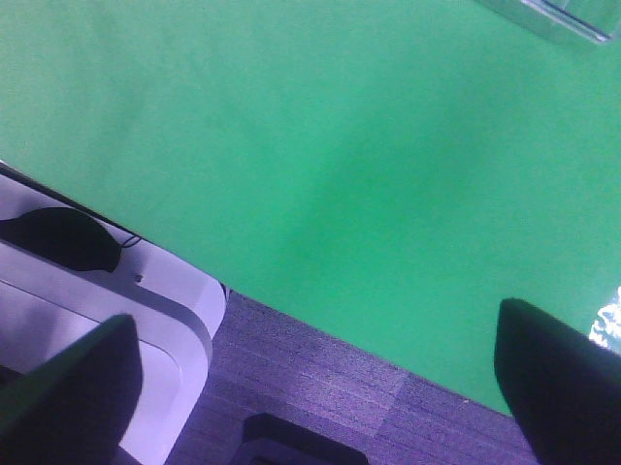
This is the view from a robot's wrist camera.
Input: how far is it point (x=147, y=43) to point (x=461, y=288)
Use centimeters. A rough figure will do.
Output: 26
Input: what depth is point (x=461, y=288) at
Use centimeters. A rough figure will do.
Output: 33
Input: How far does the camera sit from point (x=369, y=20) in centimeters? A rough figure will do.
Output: 30
